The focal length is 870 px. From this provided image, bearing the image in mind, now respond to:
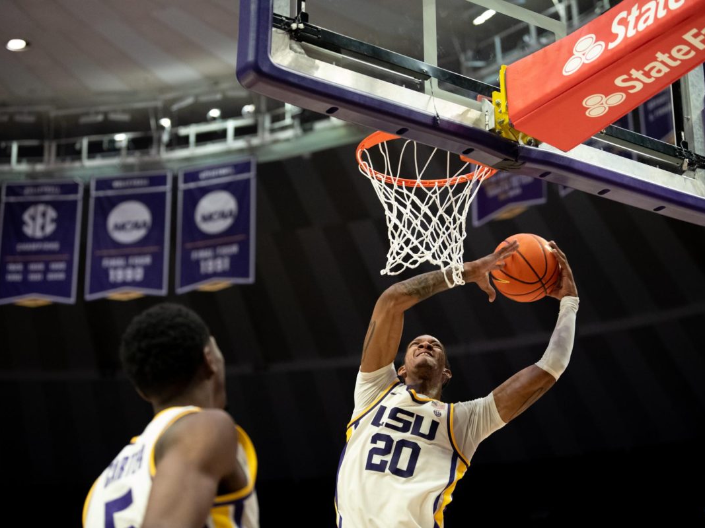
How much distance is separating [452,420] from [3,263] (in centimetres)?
804

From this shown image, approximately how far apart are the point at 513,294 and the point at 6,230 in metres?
8.31

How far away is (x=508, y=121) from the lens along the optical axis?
12.9 ft

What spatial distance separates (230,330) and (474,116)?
33.2 feet

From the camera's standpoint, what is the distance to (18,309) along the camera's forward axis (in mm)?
13873

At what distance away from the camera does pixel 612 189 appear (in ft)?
13.5

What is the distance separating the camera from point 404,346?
12796 millimetres

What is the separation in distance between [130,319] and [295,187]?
11.7 feet

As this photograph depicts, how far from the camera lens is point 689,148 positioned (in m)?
4.40

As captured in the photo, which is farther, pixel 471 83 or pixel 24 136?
pixel 24 136

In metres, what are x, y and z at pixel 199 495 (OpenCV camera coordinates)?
(-0.35, 0.53, 2.01)

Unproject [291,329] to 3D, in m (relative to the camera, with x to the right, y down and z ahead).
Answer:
(-0.95, 1.01, 13.49)

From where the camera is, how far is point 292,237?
1293 centimetres

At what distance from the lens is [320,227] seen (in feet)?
41.8

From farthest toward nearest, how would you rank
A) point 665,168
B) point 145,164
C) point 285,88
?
1. point 145,164
2. point 665,168
3. point 285,88

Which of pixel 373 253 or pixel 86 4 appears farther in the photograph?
pixel 373 253

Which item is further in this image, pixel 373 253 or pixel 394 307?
pixel 373 253

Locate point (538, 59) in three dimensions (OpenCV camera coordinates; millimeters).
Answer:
(844, -932, 3935)

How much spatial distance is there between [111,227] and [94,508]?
29.6 ft

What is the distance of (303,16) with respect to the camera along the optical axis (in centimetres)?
362

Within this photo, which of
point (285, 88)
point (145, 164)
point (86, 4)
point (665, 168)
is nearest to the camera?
point (285, 88)

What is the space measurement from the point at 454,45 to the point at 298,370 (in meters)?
9.54

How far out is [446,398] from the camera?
12.8 m
